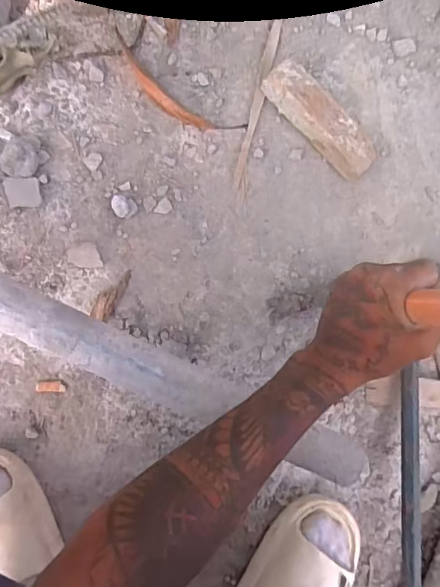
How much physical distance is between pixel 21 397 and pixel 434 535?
0.547 m

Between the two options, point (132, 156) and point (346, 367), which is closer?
point (346, 367)

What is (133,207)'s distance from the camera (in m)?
0.557

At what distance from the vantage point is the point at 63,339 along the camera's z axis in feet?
1.380

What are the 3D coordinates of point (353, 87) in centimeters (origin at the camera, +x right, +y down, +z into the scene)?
(17.2, -26.6, 60.8)

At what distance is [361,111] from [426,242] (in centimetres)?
19.2

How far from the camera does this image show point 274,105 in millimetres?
589

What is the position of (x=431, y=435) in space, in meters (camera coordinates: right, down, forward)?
(0.281, 0.188, 0.626)

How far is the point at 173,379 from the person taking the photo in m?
0.436

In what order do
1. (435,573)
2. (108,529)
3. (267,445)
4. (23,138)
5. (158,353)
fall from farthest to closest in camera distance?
(435,573) > (23,138) > (158,353) > (267,445) > (108,529)

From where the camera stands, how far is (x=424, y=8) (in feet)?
2.062

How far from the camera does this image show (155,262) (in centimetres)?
56.8

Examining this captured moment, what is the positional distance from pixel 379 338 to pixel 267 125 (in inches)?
13.56

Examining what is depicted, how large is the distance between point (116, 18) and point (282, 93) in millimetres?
217

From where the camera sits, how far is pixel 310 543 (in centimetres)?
54.3

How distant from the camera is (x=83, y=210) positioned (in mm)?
555

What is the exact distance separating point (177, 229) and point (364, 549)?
47.5 centimetres

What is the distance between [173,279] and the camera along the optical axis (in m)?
0.572

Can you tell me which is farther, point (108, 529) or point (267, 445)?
point (267, 445)

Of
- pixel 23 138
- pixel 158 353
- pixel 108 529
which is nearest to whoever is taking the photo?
pixel 108 529

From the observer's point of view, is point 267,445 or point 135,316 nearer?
point 267,445

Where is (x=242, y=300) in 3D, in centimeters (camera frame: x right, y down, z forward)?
(2.7, 0.9, 58.4)

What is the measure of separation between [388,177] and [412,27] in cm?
20.4
